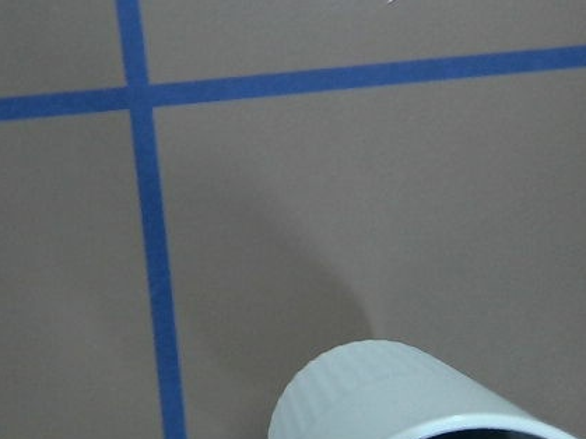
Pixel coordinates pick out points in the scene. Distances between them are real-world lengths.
Prompt: What's the distance between the spot at pixel (473, 2) and the spot at pixel (438, 190)?
Response: roughly 8.5 cm

Prompt: Camera distance of the spot at pixel (281, 134)?
Response: roughly 28.4 cm

Prompt: Checking: how far is the spot at pixel (174, 280) from my camera right now?
Response: roughly 27.8 cm

Prompt: Give the 3D distance separating the spot at pixel (174, 280) and the spot at pixel (534, 270).
Response: roughly 16.1 cm

Prompt: From this vantage point, how far off is the spot at pixel (294, 222)?
Response: roughly 28.5 cm

Prompt: I'd like to know the distance between the spot at pixel (294, 222) and the spot at pixel (42, 243).
Response: roughly 10.9 cm

